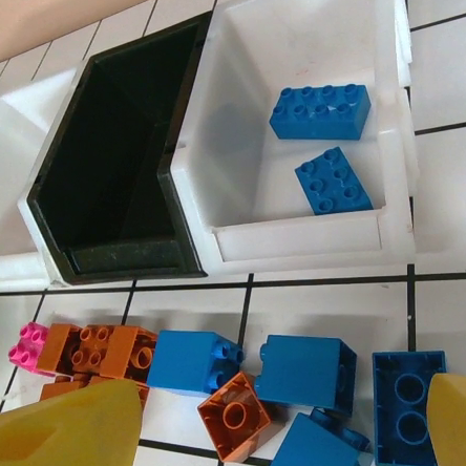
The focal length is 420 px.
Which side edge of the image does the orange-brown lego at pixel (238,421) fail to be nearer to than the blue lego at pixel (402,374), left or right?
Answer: Right
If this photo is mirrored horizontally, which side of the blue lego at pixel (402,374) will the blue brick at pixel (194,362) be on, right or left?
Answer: Right
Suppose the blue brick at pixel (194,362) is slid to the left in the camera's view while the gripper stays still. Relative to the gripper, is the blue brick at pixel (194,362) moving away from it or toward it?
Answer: Away from it
